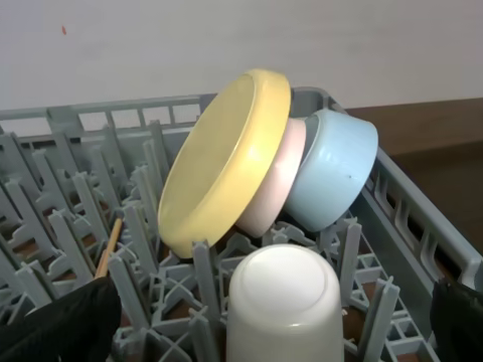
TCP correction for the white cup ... Right 0.2 in, down 2.0 in
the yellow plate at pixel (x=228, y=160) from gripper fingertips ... 5.4 in
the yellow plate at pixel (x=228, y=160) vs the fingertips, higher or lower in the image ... Higher
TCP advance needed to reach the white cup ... 1.8 in
